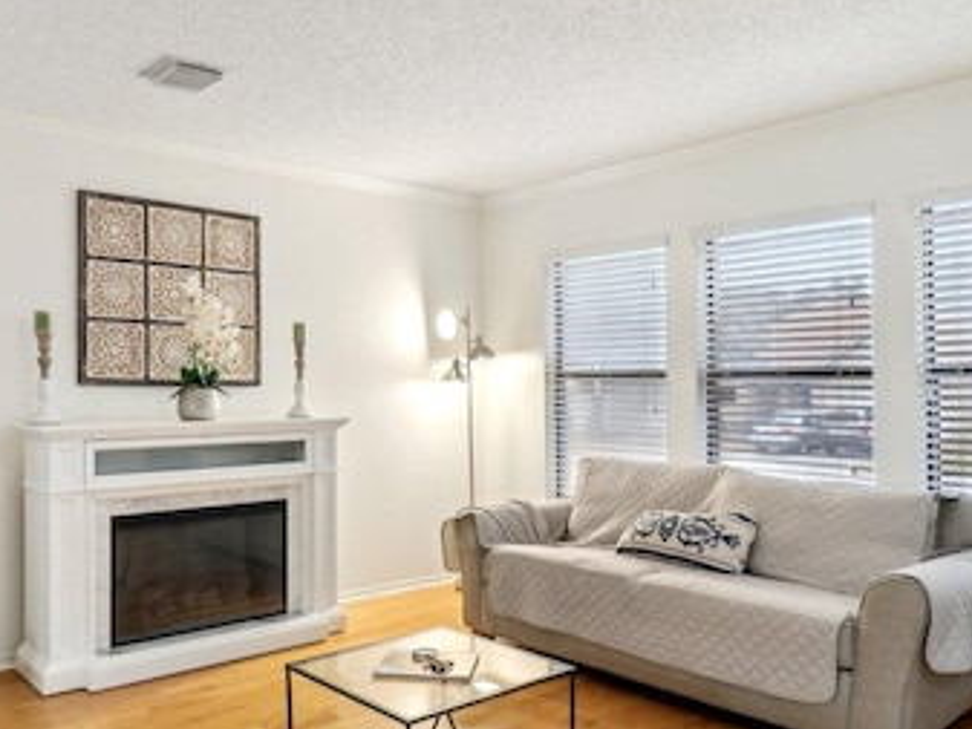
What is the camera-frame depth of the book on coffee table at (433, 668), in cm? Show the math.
Edges: (376, 664), (477, 667)
True span across the view ~ 30.8 cm
Span in the image = sqrt((477 - 376)**2 + (667 - 664)**2) = 101 px
Focal length ~ 900 px
Distance = focal length * true span / span in the image = 900 * 30.8 / 101 = 274.5 cm
